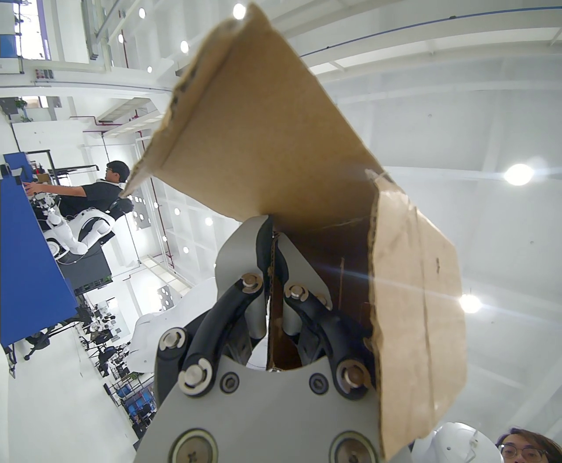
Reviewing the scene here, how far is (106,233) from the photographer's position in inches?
75.04

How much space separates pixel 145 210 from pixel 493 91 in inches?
397.67

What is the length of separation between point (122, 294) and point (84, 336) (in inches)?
65.07

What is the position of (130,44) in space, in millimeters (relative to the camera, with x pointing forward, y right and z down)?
(5443, -4062, -5462)

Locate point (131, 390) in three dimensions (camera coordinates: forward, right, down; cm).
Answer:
(624.9, -450.6, 485.3)

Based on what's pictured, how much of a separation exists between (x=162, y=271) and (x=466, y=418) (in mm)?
10212

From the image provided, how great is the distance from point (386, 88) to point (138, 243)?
9101mm

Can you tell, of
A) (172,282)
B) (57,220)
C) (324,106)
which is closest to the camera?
(324,106)

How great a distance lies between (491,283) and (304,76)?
5.294 meters

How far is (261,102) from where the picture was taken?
71 millimetres

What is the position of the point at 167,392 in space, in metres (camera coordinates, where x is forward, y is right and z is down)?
(0.061, -0.032, 0.047)

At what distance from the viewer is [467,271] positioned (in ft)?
12.319

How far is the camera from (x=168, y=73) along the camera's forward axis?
18.501 feet

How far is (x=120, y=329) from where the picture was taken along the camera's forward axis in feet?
23.911

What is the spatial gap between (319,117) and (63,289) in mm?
1219

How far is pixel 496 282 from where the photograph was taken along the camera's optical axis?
3.452 meters

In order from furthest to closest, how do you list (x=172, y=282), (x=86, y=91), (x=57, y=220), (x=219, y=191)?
(x=172, y=282) → (x=86, y=91) → (x=57, y=220) → (x=219, y=191)

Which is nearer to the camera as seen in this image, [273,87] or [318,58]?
[273,87]

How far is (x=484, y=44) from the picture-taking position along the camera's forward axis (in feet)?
8.907

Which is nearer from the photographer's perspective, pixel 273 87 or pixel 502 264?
pixel 273 87

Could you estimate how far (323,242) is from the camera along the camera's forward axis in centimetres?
13.4

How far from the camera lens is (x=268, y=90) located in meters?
0.067

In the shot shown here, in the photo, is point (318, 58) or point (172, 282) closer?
point (318, 58)
